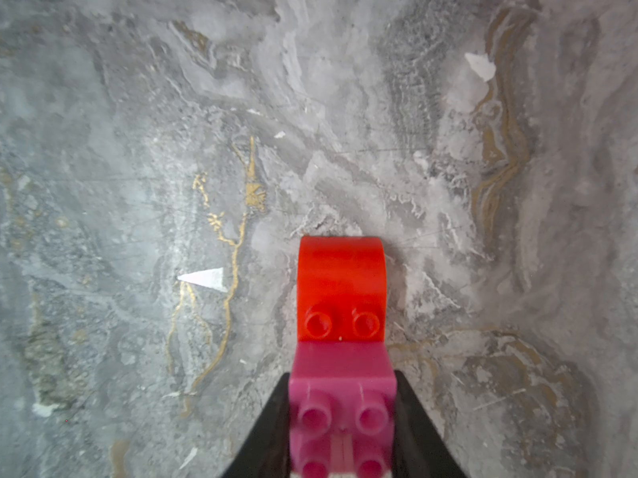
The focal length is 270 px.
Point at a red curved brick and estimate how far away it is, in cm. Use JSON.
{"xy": [340, 285], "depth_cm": 9.0}
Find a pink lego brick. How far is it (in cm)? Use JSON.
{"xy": [340, 397], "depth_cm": 7.5}
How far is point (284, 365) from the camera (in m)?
0.12
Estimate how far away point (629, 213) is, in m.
0.11
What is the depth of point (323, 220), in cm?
10.8
